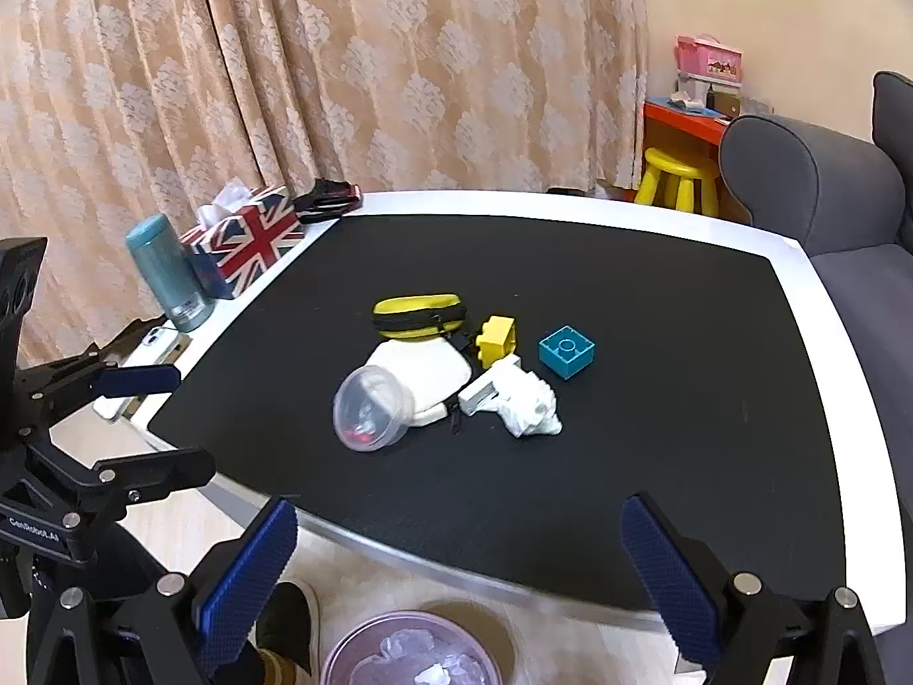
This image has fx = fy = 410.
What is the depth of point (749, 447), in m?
0.244
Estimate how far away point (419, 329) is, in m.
0.318
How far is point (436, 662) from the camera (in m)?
0.495
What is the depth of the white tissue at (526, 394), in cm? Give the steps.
Physical span ≈ 4.4 cm
Endpoints: (513, 433), (534, 373)
Span in pixels = √((534 − 513)² + (433 − 373)²) = 64 px
Depth = focal length × physical span ÷ span in pixels = 410 × 4.4 ÷ 64 = 28.2 cm
